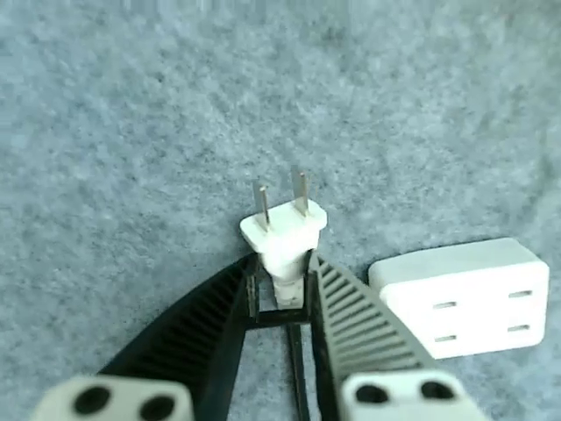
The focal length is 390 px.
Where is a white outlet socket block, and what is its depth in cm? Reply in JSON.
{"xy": [465, 296], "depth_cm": 12.0}
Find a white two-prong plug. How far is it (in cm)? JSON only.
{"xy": [282, 231], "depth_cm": 11.7}
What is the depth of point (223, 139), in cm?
11.5
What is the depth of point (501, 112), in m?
0.112
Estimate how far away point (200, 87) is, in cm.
10.9
